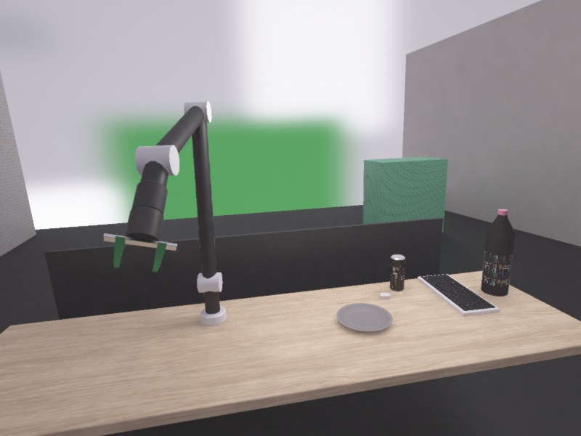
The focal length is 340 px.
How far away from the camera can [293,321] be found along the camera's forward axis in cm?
111.2

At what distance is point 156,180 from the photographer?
654 mm

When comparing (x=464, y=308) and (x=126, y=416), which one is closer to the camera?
(x=126, y=416)

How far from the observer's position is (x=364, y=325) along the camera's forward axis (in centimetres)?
106.3

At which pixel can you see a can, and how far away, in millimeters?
(397, 272), 1272 millimeters

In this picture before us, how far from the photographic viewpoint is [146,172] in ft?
2.166

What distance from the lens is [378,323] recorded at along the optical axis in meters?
1.072

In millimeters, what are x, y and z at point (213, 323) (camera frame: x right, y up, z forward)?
(-252, -344, 1098)

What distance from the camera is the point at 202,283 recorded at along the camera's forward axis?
1078 millimetres

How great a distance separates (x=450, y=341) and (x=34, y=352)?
3.999ft

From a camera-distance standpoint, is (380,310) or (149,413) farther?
(380,310)

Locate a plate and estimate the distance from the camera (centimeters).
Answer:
(364, 317), 111.4 centimeters

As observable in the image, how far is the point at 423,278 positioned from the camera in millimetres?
1364

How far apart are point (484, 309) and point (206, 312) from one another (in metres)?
0.916

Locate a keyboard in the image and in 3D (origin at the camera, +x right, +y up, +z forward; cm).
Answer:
(457, 295), at (60.0, -27.7, 120.9)

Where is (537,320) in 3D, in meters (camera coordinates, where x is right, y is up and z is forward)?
(0.778, -0.322, 1.065)

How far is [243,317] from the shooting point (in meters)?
1.147

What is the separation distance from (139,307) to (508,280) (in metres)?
1.522

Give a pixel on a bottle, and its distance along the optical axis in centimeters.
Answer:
[498, 256], 119.5 centimeters

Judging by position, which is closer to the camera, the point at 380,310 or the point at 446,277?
the point at 380,310

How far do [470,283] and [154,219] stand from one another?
4.038ft
